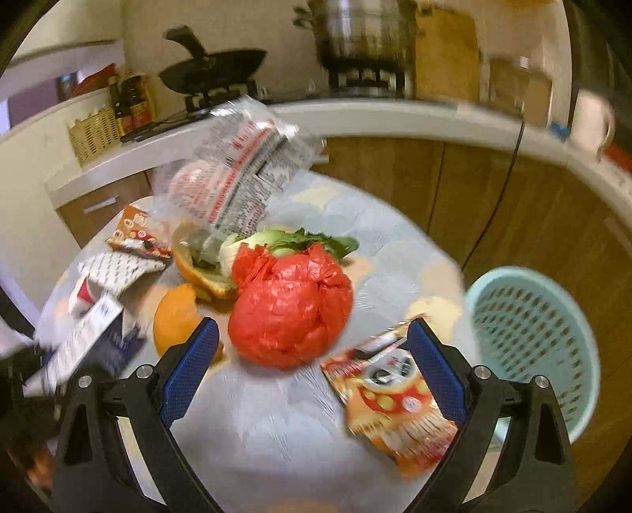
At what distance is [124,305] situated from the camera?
0.20 meters

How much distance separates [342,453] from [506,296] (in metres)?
0.33

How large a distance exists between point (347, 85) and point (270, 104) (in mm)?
302

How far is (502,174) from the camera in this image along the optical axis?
41.0cm

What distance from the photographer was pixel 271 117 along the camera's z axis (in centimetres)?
18.2

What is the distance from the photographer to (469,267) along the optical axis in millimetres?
613

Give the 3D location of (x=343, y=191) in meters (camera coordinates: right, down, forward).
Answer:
(0.038, -0.089, 0.319)

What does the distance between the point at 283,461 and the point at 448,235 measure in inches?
22.61

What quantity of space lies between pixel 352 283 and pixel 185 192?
0.16 metres

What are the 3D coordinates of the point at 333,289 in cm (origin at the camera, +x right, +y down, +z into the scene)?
(1.2, 2.0, 15.1)

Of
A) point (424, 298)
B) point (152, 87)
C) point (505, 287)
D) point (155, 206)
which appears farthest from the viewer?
point (152, 87)

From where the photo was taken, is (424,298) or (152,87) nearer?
(424,298)

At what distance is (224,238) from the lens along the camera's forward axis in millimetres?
184

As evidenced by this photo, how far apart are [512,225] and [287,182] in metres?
0.65

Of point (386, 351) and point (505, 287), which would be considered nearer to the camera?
point (386, 351)

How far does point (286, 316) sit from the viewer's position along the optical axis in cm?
13.5

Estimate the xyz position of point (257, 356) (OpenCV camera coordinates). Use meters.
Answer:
(-0.035, 0.059, 0.134)

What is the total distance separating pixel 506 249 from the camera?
0.57 meters

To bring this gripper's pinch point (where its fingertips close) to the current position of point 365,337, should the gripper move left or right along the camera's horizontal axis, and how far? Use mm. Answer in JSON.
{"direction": "right", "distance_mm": 37}

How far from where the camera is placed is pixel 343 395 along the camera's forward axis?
0.14m

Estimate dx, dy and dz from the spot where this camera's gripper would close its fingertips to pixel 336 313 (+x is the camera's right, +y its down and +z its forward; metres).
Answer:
(0.012, -0.001, 0.021)

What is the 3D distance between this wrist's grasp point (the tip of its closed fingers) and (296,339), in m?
0.02

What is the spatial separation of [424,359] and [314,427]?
0.09 meters

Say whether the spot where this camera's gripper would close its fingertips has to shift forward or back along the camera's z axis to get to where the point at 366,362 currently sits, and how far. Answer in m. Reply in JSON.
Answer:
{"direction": "forward", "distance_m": 0.021}

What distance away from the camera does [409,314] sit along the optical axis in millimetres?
184

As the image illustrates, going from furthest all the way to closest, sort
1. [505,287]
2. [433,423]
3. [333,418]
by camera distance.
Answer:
[505,287] > [333,418] > [433,423]

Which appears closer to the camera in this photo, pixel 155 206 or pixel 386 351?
pixel 386 351
